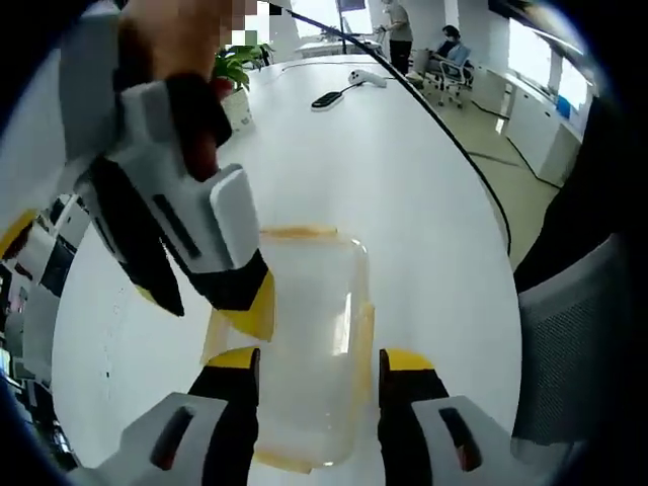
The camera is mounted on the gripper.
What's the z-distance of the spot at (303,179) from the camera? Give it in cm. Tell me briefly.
31.9 centimeters or so.

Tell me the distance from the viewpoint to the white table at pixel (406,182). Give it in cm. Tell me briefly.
28.8 centimeters or so.

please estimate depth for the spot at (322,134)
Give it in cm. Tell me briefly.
Looks like 38.8 centimeters.

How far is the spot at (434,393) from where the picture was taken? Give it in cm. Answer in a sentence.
It's roughly 6.0 centimeters from the lens.

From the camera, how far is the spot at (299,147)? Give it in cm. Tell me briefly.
About 37.2 centimeters from the camera.

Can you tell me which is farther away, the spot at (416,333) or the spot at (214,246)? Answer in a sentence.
The spot at (416,333), it's more distant.

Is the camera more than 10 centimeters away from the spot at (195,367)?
yes

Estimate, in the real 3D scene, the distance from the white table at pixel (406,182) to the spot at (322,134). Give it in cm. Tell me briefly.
About 20.8 centimeters apart.

